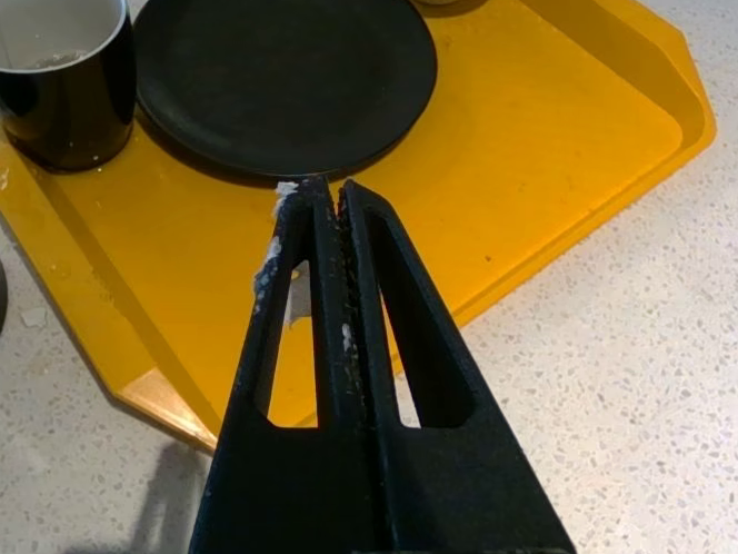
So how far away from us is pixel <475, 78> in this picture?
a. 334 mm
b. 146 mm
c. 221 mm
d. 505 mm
d
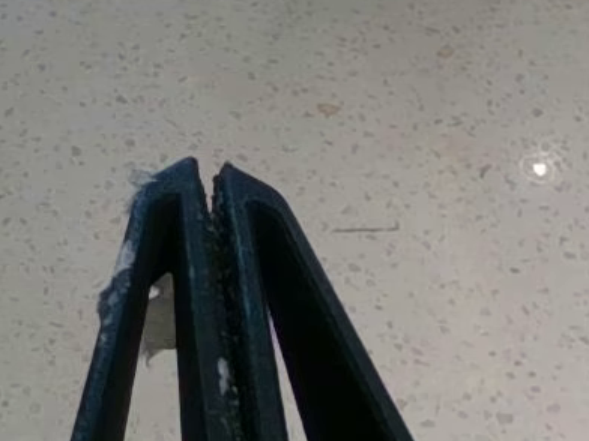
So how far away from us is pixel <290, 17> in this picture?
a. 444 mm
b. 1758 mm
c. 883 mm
a
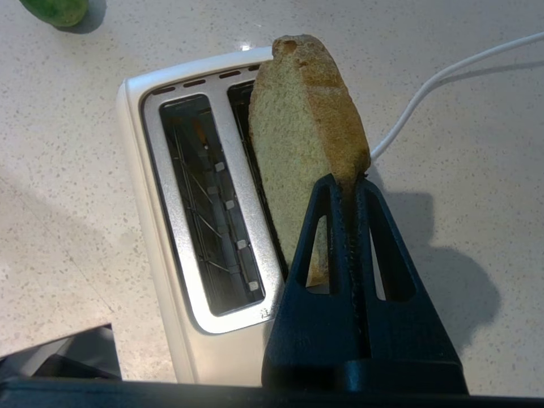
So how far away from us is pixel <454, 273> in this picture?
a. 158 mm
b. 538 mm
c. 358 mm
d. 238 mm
c
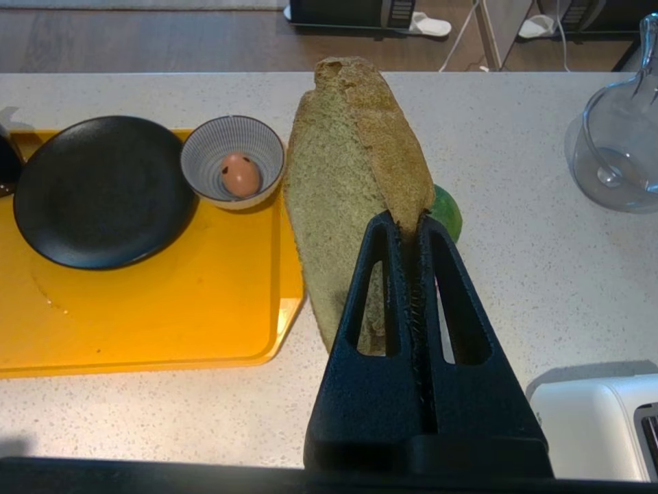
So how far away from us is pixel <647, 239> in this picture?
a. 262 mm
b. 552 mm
b
